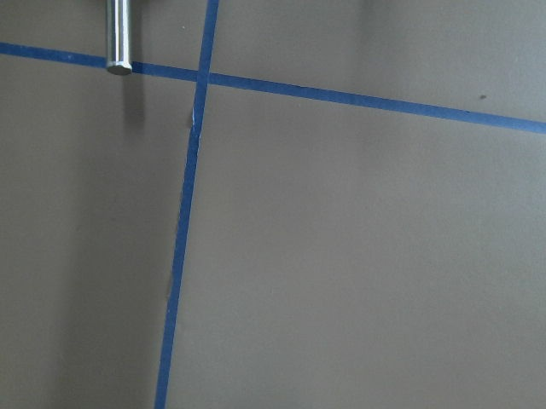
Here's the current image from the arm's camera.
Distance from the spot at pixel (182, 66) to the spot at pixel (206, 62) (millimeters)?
21 millimeters.

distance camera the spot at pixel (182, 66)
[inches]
13.9 inches.

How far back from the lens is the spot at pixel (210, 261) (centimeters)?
36.2 centimeters.

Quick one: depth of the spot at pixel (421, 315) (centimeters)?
37.3 centimeters.

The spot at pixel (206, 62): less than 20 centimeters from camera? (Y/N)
N.

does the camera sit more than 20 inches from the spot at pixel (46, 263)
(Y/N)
N.

